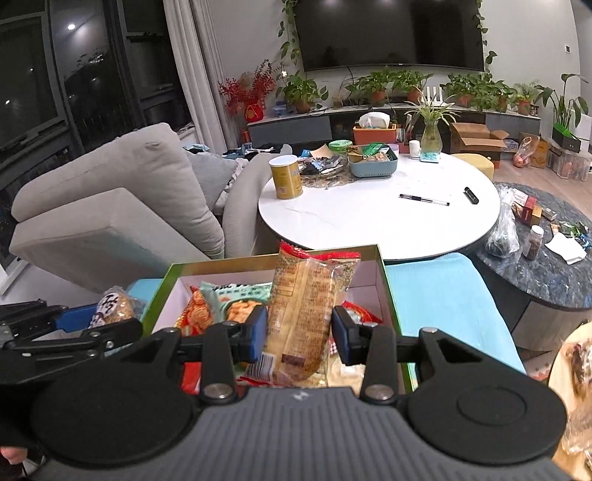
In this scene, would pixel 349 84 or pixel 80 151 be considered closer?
pixel 80 151

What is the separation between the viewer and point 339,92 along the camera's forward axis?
6.661ft

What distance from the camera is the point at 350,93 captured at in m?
2.015

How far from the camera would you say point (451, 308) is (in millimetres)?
298

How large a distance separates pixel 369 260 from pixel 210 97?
7.096ft

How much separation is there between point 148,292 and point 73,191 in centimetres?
26.6

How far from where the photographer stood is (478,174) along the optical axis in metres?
0.776

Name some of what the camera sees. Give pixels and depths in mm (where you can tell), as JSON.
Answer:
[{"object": "yellow can", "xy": [285, 177], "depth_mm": 785}, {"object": "white round table", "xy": [370, 218], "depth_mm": 664}, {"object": "dark marble table", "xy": [547, 266]}]

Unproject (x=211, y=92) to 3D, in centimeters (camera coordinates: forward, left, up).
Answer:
(192.4, 71.7, 125.2)

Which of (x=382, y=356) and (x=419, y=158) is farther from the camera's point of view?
(x=419, y=158)

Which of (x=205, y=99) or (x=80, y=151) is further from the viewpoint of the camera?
(x=205, y=99)

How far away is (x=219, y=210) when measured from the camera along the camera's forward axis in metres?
0.733

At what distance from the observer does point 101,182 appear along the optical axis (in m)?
0.401

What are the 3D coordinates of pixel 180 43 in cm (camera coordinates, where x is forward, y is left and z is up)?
(155.0, 91.0, 156.1)

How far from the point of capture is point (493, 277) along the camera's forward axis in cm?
56.2

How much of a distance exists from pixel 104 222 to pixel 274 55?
7.218 feet

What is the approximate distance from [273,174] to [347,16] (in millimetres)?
1863

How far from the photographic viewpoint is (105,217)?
0.344 m
